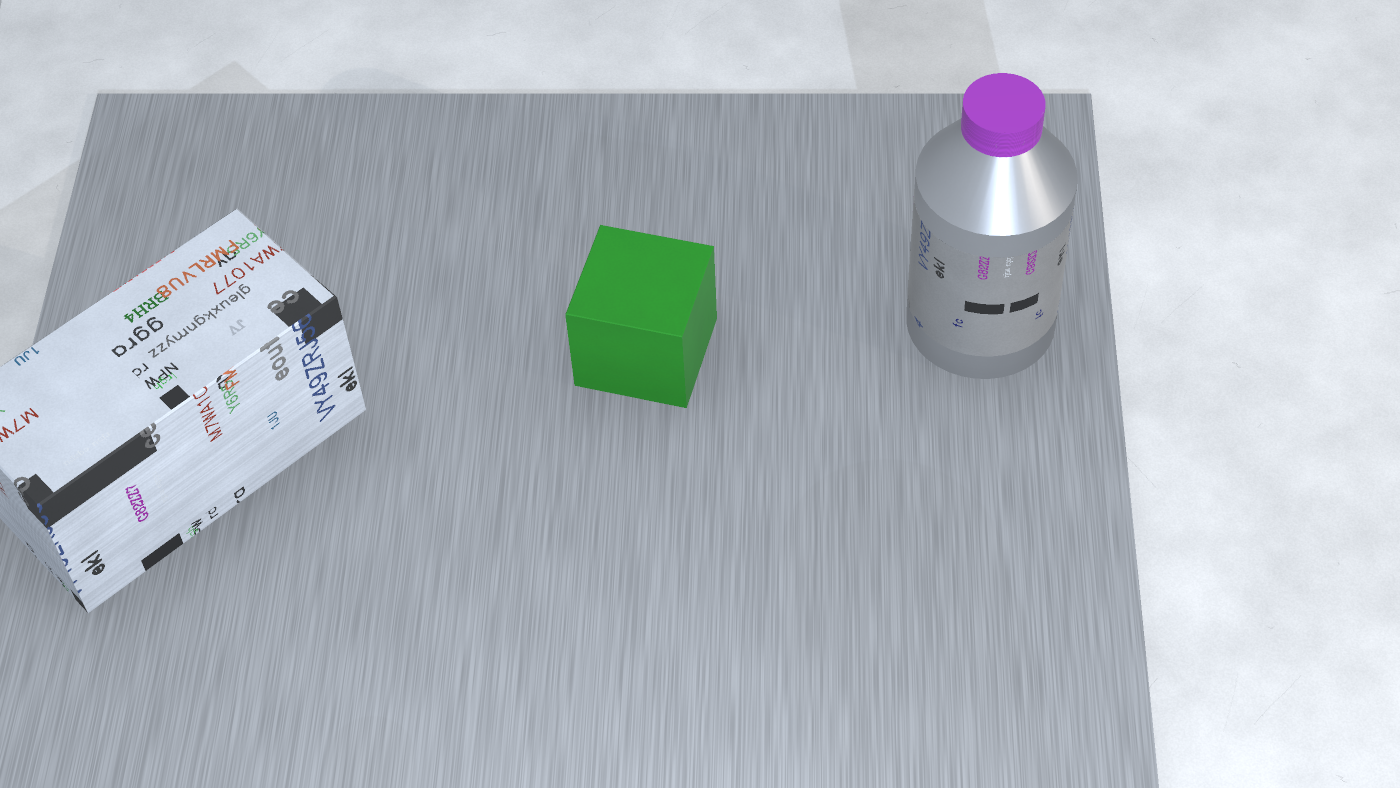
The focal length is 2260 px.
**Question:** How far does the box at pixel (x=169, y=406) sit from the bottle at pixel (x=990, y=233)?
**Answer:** 30.7 centimeters

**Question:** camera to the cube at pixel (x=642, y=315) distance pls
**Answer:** 87.4 centimeters

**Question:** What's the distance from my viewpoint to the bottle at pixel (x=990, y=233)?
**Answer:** 83.7 centimeters

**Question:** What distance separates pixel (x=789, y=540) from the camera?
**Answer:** 86.6 centimeters

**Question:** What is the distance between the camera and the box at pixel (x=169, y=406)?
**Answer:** 82.2 centimeters

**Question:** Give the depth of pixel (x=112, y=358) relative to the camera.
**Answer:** 83.6 centimeters

